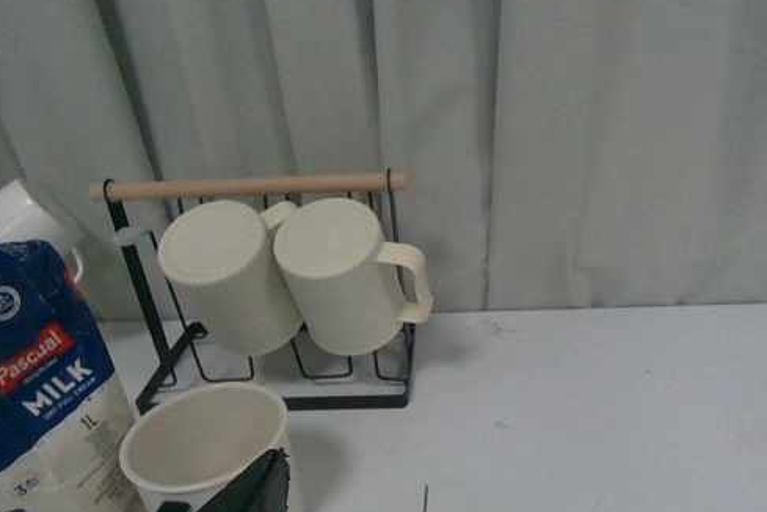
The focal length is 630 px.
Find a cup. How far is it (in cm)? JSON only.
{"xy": [217, 258], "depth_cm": 41.9}
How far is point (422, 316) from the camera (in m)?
0.48
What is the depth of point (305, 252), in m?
0.42
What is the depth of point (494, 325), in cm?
62.2
